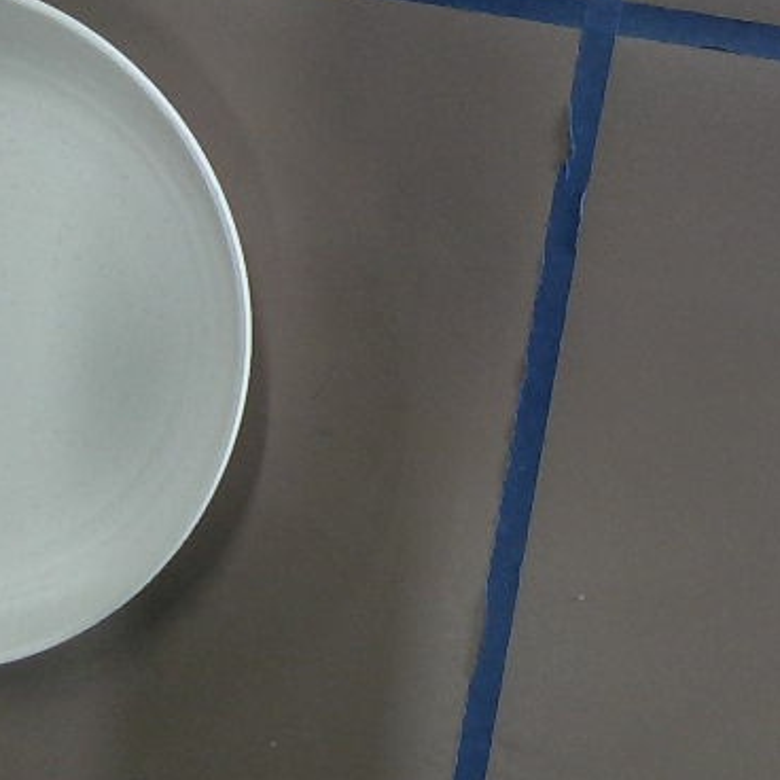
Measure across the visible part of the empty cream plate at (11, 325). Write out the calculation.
Actual size ≈ 19.2 cm
Opposite edges: (46, 5), (46, 649)
Size in pixels = 649 - 5 = 644 px
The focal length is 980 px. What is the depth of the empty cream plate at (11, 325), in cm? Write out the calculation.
Depth = focal length * actual size / size in pixels = 980 * 19.2 / 644 = 29.2 cm
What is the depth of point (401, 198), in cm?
30.2
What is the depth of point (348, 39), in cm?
29.9
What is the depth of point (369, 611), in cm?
31.0
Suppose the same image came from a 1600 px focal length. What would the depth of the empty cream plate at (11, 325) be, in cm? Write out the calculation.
Depth = focal length * actual size / size in pixels = 1600 * 19.2 / 644 = 47.7 cm
